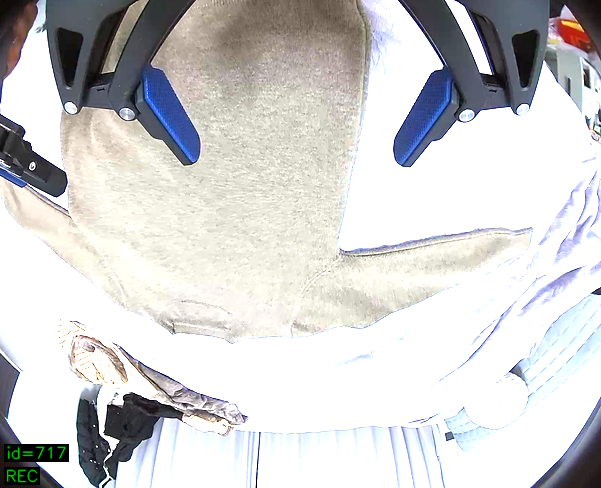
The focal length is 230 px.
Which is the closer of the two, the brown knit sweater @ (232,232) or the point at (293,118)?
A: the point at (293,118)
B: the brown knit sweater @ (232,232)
A: the point at (293,118)
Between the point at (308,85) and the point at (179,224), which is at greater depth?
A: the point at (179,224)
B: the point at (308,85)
A: the point at (179,224)
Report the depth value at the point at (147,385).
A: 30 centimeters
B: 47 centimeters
B: 47 centimeters
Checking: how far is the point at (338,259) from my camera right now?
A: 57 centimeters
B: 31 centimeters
B: 31 centimeters
